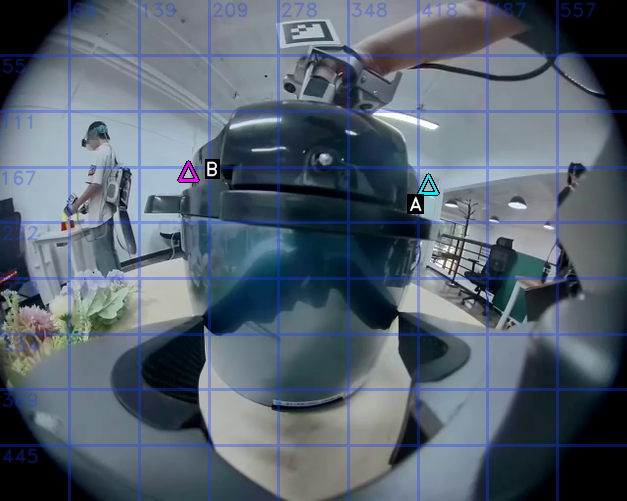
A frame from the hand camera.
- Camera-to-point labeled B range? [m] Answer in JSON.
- {"estimate_m": 2.38}
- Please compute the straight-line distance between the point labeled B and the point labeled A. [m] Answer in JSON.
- {"estimate_m": 5.78}
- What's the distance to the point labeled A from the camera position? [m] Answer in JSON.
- {"estimate_m": 3.13}
